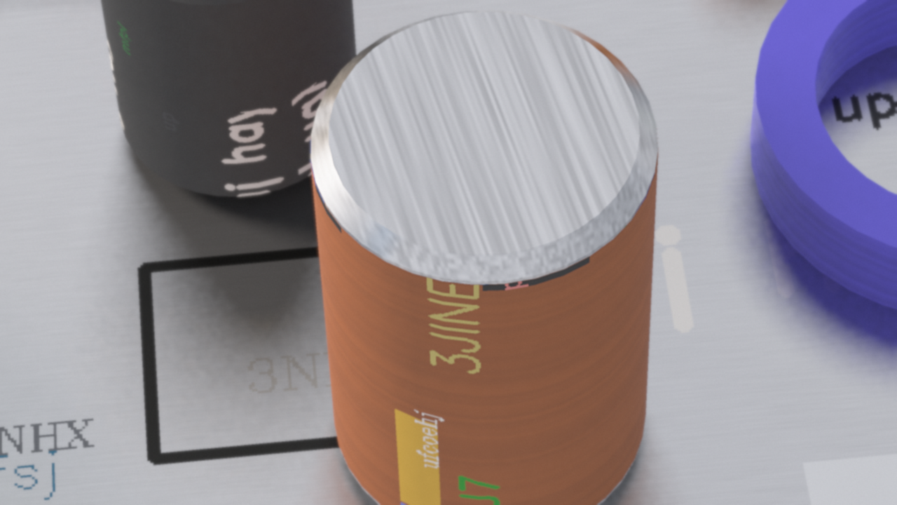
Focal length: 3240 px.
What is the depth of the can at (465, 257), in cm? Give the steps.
Real size ≈ 7.2 cm
Endpoints: (319, 257), (653, 257)
Size in pixels = 653 - 319 = 334 px
Depth = focal length * real size / size in pixels = 3240 * 7.2 / 334 = 69.8 cm
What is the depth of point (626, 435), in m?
0.746
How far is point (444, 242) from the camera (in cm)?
66.9
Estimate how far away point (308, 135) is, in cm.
80.1
